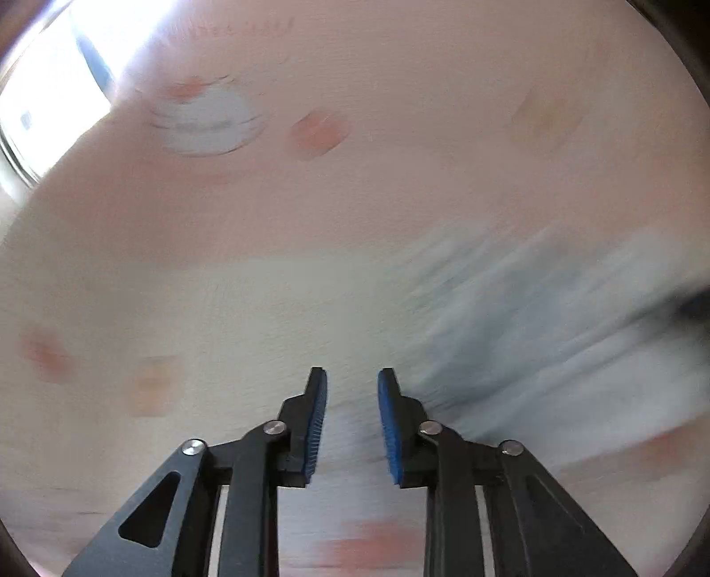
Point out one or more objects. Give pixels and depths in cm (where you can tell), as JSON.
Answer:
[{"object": "garment", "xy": [533, 320]}, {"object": "cartoon-cat bed cover", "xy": [355, 200], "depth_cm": 24.3}]

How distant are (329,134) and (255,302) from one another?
8.80 inches

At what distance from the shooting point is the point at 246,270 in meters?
0.235

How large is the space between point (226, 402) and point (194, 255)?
18.7 cm

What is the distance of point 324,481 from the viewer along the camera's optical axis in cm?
12.7

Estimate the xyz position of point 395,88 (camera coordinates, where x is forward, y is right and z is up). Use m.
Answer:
(0.249, 0.051, 0.251)

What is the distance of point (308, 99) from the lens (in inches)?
11.09

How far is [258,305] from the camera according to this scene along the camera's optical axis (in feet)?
0.682

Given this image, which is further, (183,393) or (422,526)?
(183,393)

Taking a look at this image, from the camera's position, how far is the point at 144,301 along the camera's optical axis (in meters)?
0.244

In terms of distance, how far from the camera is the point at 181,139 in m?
0.298

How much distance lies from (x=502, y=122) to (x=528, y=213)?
12.4 cm

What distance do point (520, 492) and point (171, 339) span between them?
0.892 feet

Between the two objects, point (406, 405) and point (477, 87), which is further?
point (477, 87)

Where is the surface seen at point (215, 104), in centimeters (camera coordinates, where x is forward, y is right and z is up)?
(28.8, -20.0, 28.8)

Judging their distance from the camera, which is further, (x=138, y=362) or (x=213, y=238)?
(x=213, y=238)

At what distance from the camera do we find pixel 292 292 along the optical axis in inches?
8.06

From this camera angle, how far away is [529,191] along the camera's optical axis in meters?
0.195
